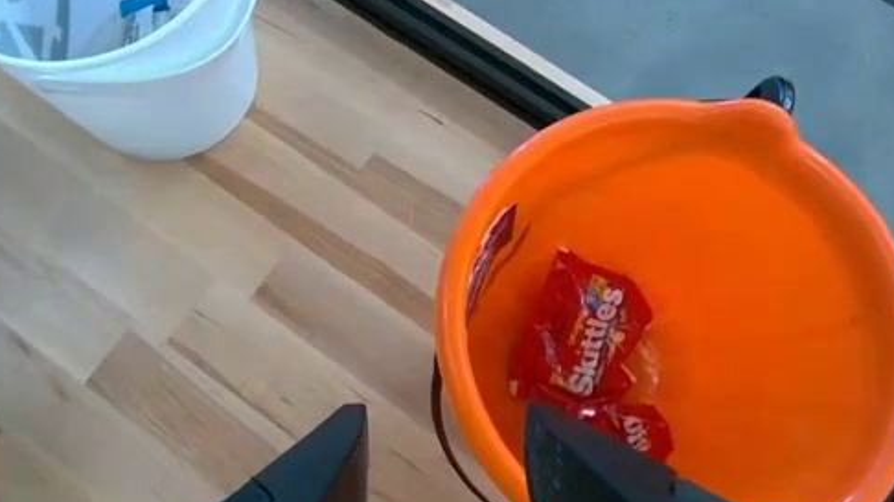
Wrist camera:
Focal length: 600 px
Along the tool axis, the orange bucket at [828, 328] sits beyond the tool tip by 12.0 cm.
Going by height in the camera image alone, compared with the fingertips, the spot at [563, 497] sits lower.
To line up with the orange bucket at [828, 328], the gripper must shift right.
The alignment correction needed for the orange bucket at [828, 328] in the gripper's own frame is 15.7 cm to the right and 2.6 cm down.
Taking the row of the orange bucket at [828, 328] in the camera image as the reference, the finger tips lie below it.
